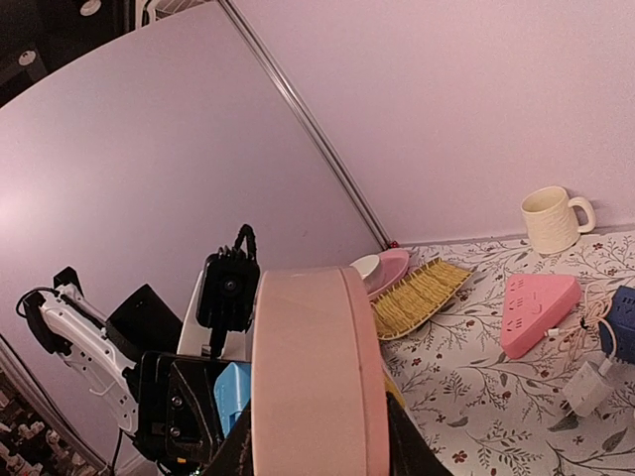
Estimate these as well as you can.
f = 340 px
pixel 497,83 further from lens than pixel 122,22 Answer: No.
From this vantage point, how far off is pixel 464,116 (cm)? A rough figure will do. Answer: ~57 cm.
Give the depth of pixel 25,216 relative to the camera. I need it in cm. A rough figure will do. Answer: ~58 cm.
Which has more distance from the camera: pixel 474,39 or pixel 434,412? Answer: Pixel 474,39.
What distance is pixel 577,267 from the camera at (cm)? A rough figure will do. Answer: ~42 cm.
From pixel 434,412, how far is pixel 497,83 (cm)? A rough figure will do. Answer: ~52 cm.
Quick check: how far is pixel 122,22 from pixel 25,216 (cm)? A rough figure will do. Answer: ~225 cm.
